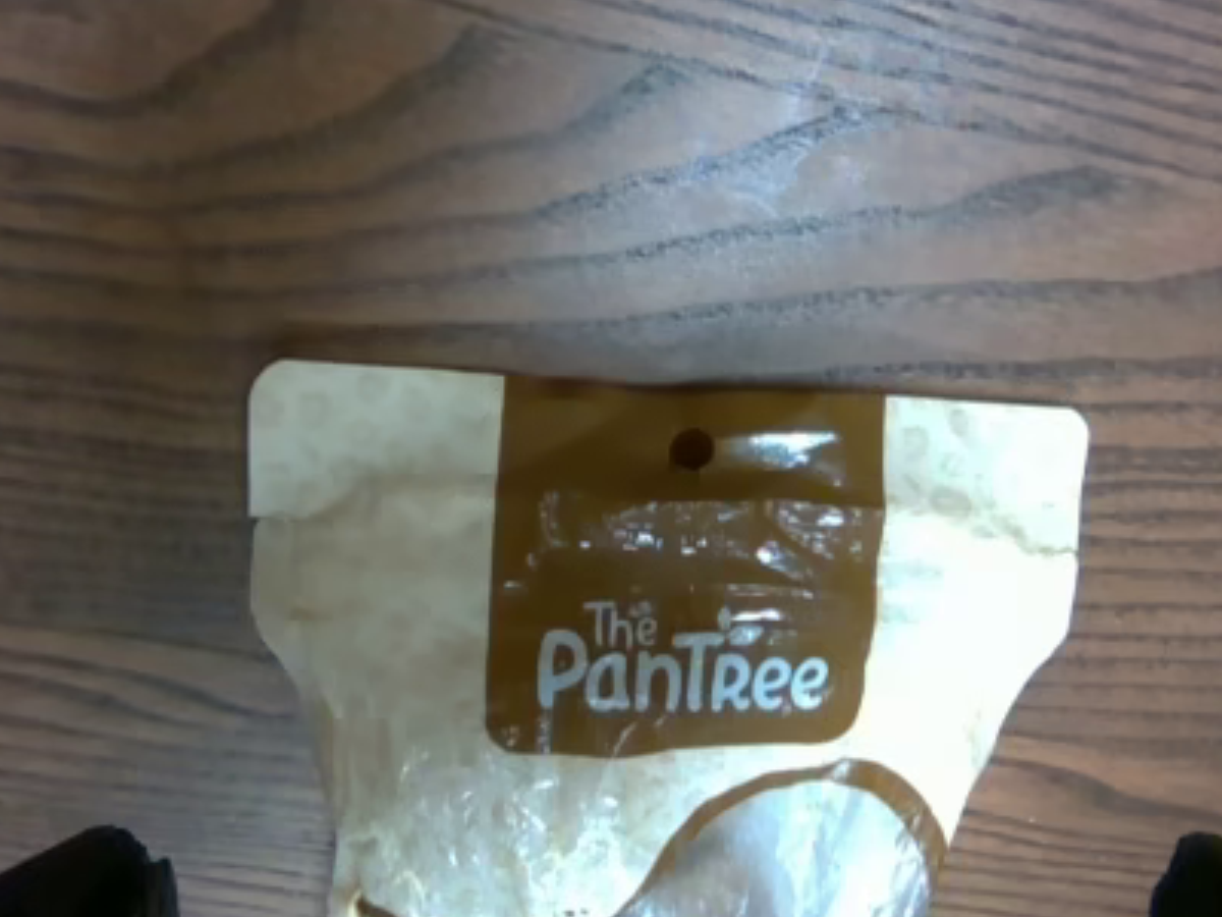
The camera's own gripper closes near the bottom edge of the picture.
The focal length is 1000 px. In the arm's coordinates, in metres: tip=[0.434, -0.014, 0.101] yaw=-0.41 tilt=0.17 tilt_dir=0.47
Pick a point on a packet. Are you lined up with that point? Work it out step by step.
Packet: pixel (664, 615)
Where the gripper would land: (575, 583)
Offset right in the picture ≈ 0.015 m
Offset up in the picture ≈ -0.005 m
Picture right, in the arm's axes = (cos(yaw), sin(yaw)) = (cos(-0.41), sin(-0.41)) = (0.917, -0.399)
Picture up, in the arm's axes = (-sin(yaw), cos(yaw)) = (0.399, 0.917)
Move = offset right × picture right + offset up × picture up = 0.015 × (0.917, -0.399) + (-0.005) × (0.399, 0.917) = (0.012, -0.011) m
New position = tip + move = (0.434, -0.014) + (0.012, -0.011) = (0.446, -0.025) m
Length of the move = √(0.012² + (-0.011)²) = 0.016 m
Lined up (within 0.02 m)? 0.016 < 0.02, so yes
